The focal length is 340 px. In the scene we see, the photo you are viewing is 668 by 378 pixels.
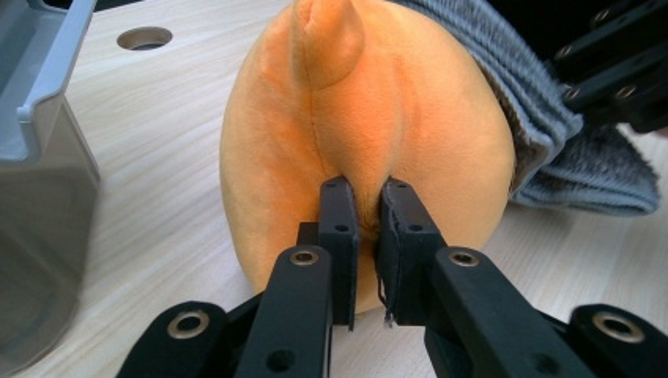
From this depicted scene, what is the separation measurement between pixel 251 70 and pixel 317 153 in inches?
1.32

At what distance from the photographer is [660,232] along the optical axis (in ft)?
0.71

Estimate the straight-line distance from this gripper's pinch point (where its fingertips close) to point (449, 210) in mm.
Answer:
33

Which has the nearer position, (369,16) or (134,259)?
(369,16)

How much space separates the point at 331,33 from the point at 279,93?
0.02m

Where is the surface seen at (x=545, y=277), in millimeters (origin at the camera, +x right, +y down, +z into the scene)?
(117, 49, 188)

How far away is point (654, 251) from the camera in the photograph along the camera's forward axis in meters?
0.21

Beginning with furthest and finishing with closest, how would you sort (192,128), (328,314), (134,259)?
(192,128) → (134,259) → (328,314)

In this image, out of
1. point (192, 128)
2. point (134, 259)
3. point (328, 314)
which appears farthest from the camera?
point (192, 128)

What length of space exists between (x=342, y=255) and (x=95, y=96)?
0.904 ft

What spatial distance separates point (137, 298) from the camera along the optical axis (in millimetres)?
164

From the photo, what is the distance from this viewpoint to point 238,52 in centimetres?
32.1

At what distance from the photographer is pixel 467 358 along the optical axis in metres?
0.07

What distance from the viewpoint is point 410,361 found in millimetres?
155

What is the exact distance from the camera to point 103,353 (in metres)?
0.15

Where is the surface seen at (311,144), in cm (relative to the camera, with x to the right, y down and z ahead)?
(-0.7, -1.3, 10.2)

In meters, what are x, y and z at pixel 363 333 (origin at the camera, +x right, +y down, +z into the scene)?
(0.014, 0.068, 0.161)

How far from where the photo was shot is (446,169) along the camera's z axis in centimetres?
11.5

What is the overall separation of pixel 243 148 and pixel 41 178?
0.307 feet

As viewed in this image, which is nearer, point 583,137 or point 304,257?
point 304,257

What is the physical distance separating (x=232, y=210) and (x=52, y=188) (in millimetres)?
89

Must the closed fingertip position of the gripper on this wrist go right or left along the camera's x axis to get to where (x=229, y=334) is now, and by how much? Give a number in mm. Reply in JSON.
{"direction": "left", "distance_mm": 28}

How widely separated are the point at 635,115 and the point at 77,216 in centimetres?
25.1

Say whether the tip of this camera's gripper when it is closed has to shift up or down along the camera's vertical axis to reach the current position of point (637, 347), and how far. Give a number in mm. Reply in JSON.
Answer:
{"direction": "down", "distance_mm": 16}

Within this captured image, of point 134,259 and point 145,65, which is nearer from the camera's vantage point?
point 134,259

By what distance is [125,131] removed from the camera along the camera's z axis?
9.43 inches

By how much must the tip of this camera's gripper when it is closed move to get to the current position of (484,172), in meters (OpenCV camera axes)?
(0.044, -0.013, 0.008)
